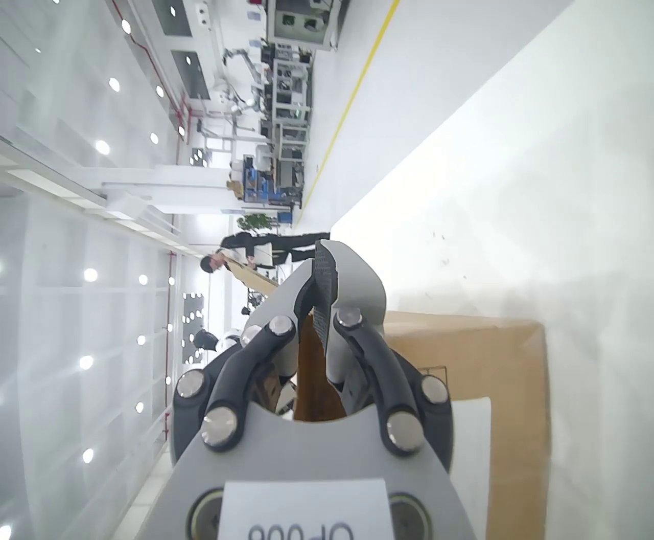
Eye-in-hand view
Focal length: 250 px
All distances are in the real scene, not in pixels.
Prompt: Measure the straight-line distance from point (161, 258) to point (286, 185). Roughly is fine. Answer in a sentence.
Response: They're about 4.2 m apart.

Prompt: Point (395, 306): less than 0.2 m from camera? True or false?
Response: False

Prompt: Which is nearer in depth, point (52, 276) or point (166, 108)? Answer in a sentence.
Response: It's point (52, 276).

Prompt: Roughly how far is point (166, 108) from point (395, 306) in the actual scene? Roughly is fine. Tell me briefly.
Response: Somewhere around 8.2 m.

